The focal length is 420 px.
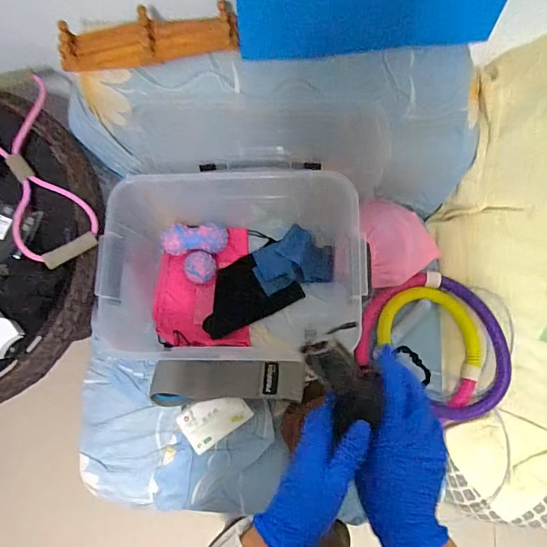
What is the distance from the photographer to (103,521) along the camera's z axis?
5.065 feet

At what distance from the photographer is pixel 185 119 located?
0.772 metres

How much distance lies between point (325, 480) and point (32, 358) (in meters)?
0.588

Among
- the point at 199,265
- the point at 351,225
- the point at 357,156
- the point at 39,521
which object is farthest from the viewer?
the point at 39,521

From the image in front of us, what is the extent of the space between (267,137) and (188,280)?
344mm

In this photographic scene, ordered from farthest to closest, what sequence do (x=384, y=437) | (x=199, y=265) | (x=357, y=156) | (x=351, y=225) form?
(x=199, y=265)
(x=357, y=156)
(x=351, y=225)
(x=384, y=437)

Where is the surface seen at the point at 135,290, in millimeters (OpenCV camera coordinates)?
(-303, 37, 916)

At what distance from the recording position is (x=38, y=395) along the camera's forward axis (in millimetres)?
1456

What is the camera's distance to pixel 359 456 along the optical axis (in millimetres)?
365

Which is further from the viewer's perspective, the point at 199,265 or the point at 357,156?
the point at 199,265

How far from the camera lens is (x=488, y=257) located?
93.9 centimetres

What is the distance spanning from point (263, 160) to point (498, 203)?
54.0cm

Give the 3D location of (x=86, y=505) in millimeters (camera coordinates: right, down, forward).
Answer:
(-693, 858, 1521)

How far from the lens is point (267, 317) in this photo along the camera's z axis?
3.014 ft

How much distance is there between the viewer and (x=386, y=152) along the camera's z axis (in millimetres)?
801

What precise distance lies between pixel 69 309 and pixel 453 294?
2.513 feet

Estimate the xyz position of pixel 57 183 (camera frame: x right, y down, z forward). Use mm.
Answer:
(-392, -163, 757)

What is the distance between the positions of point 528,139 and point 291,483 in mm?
743

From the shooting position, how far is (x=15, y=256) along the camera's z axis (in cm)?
70.8

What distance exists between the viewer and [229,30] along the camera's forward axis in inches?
26.47

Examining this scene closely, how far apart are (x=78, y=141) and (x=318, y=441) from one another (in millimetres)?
740

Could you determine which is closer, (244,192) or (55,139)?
(55,139)

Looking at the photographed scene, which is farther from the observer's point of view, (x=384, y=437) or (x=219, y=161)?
(x=219, y=161)
